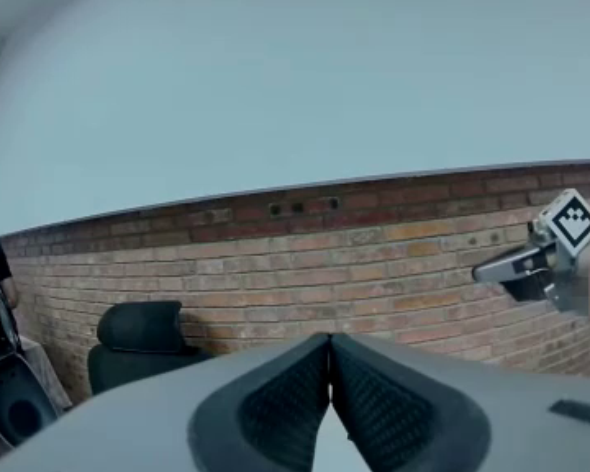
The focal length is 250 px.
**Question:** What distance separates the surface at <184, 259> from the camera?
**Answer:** ~0.894 m

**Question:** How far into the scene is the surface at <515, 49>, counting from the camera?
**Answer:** ~0.492 m

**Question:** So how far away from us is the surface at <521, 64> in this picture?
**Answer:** ~0.494 m

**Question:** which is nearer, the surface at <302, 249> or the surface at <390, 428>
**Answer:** the surface at <390, 428>

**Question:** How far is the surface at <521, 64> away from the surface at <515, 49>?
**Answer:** ~0.058 m

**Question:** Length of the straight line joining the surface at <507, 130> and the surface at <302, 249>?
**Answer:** ~0.740 m

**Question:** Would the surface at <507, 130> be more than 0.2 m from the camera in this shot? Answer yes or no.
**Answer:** yes

